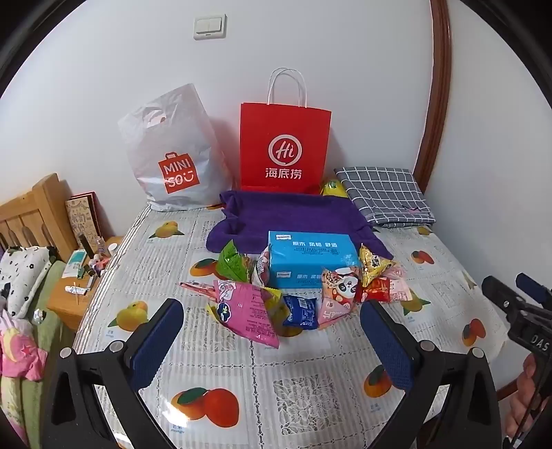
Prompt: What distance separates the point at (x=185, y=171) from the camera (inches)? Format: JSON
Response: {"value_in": 18.4}

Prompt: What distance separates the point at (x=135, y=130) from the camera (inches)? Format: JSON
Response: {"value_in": 14.5}

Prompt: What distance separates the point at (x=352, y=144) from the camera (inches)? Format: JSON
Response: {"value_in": 24.2}

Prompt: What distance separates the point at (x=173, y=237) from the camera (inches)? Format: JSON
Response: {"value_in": 17.2}

